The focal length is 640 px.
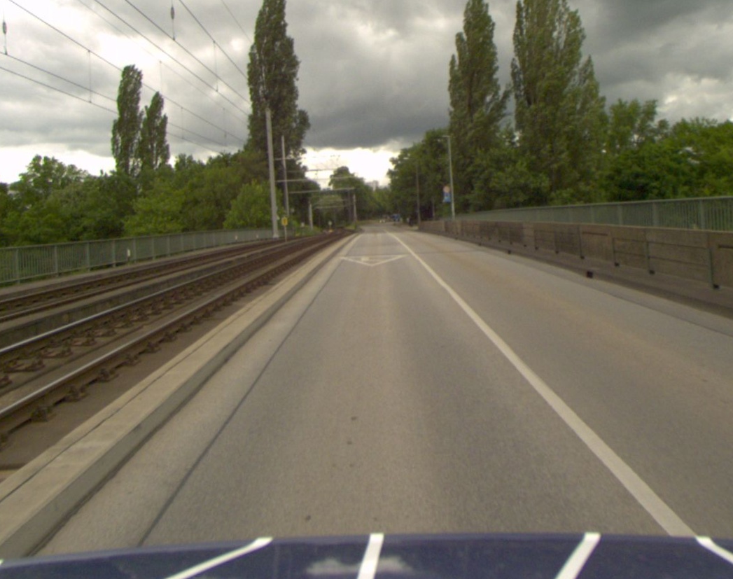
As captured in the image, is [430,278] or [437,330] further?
[430,278]

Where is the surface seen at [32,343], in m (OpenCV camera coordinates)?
(-4.77, 0.73, 9.39)

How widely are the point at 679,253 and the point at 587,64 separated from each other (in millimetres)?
65425

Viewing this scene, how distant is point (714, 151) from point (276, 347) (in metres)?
84.0

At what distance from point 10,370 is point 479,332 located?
19.0 ft

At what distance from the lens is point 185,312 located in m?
12.1

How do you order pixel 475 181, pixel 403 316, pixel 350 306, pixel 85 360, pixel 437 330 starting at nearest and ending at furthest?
pixel 85 360
pixel 437 330
pixel 403 316
pixel 350 306
pixel 475 181

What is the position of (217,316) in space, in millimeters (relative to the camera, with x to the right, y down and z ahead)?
(-2501, 433, 10966)

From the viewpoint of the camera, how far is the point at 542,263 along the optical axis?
671 inches

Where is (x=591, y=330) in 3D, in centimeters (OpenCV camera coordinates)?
(299, 51, 850)

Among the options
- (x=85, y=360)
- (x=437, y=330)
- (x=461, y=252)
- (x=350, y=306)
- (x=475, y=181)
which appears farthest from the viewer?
(x=475, y=181)

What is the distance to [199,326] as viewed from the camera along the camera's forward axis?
9.73m

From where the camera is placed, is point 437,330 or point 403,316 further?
point 403,316

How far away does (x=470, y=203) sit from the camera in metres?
72.8

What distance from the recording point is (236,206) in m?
63.6

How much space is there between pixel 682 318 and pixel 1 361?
9157 mm

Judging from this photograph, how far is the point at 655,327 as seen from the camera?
27.9ft

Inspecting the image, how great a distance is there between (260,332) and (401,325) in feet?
6.67

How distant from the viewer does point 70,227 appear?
78.2 meters

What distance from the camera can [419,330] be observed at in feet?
29.8

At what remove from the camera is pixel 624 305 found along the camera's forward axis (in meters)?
10.2

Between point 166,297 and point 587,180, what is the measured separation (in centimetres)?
6048

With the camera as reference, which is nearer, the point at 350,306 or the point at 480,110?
the point at 350,306
